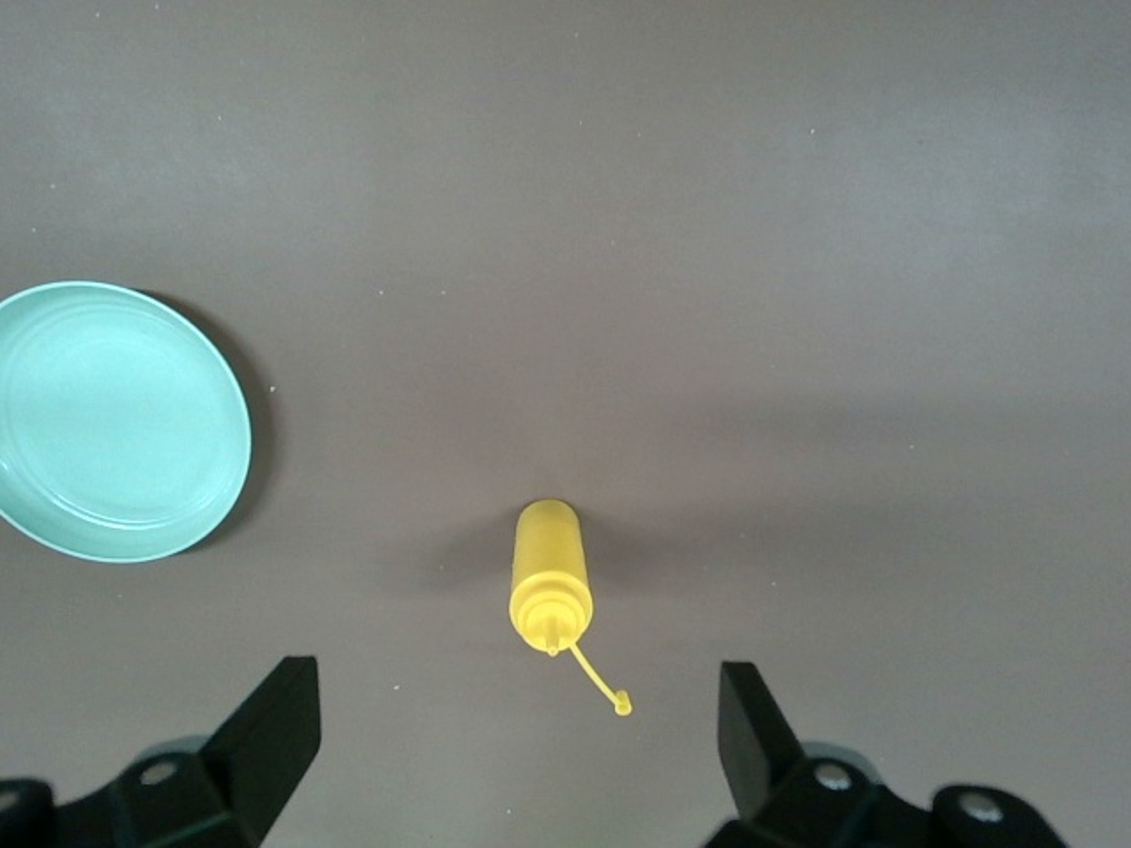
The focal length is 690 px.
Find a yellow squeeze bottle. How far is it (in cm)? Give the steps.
Position in the image: (552, 599)
Edges: (515, 627), (592, 605)
Size in the image = sqrt((592 - 515)**2 + (627 - 605)**2) = 80 px
Actual size ~ 4.5 cm
Distance from the camera = focal length * actual size / size in the image = 690 * 4.5 / 80 = 38.8 cm
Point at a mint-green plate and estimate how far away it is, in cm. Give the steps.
Position in the image: (124, 410)
Edges: (125, 288), (125, 560)
Size in the image = 560 - 288 = 272 px
Actual size ~ 19.6 cm
Distance from the camera = focal length * actual size / size in the image = 690 * 19.6 / 272 = 49.7 cm
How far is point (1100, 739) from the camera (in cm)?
59.1
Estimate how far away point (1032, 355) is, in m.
0.508
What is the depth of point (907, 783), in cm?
59.4
